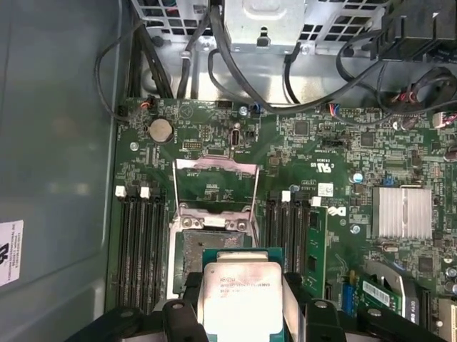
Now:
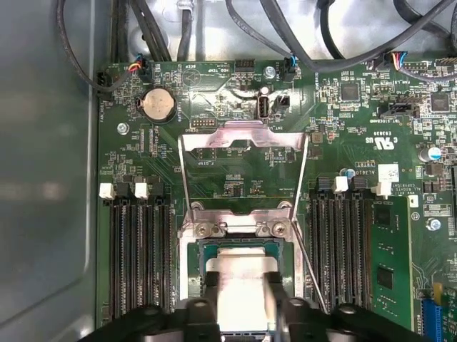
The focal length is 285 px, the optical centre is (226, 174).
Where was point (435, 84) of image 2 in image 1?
[365, 126]
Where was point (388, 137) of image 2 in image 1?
[327, 163]
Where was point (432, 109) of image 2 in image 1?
[361, 144]
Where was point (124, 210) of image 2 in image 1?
[131, 205]
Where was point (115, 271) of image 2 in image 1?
[122, 249]
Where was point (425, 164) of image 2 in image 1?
[353, 184]
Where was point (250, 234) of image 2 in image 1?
[221, 228]
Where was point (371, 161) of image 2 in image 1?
[313, 180]
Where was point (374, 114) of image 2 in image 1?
[318, 145]
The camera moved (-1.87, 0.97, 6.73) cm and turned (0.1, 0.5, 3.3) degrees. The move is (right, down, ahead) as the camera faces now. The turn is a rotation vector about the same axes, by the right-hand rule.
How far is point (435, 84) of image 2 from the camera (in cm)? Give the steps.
Same point in image 1: (365, 126)
Lens distortion: small
Without the rotation = (365, 126) rotated by (-0.1, -0.5, -3.3) degrees = (359, 119)
Shift in x = 359 − 435 = -76 px
Pixels from centre = 359 − 226 = 133 px
Depth = (focal length × move right − pixels from centre × move ahead) / shift = (285 × (-1.87) − 133 × 6.73) / (-76) = (-532.95 − 895.09) / (-76) = -1428.04 / (-76) = 18.8 cm
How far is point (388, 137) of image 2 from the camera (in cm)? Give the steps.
Same point in image 1: (327, 163)
Lens distortion: small
Without the rotation = (327, 163) rotated by (-0.1, -0.5, -3.3) degrees = (323, 158)
Shift in x = 323 − 388 = -65 px
Pixels from centre = 323 − 226 = 97 px
Depth = (focal length × move right − pixels from centre × move ahead) / shift = (285 × (-1.87) − 97 × 6.73) / (-65) = (-532.95 − 652.81) / (-65) = -1185.76 / (-65) = 18.2 cm
